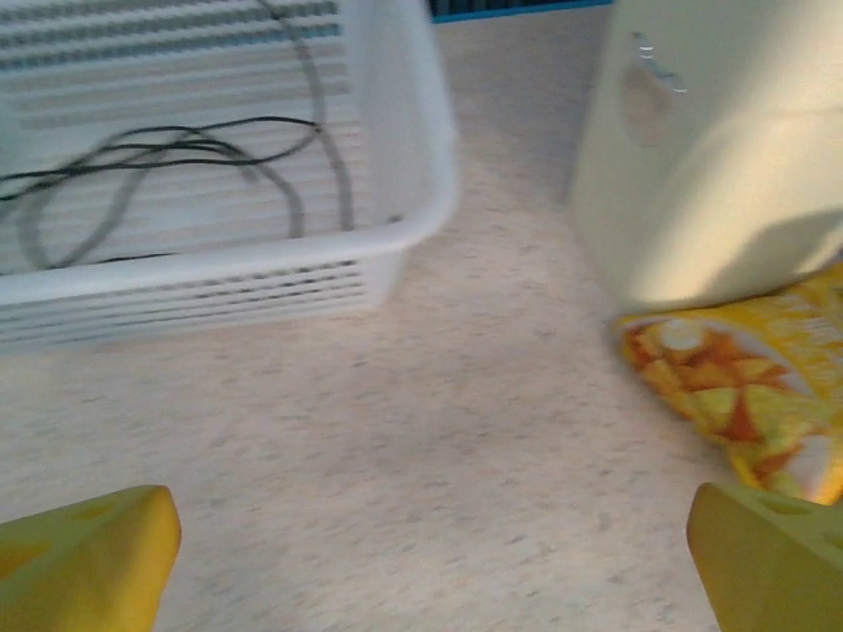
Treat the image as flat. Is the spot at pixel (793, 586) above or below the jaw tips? In the image, the spot at pixel (793, 586) is below the jaw tips.
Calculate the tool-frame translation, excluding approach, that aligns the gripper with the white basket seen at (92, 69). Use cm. The gripper should go 23.9cm left and 7.3cm up.
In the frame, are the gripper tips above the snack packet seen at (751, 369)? No.
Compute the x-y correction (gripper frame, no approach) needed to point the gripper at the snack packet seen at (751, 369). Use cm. You'd move 15.3cm right and 5.5cm down.
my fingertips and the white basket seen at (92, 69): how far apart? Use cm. My estimate: 42.0cm.
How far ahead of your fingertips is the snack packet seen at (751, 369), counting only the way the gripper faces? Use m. Close to 0.139m.
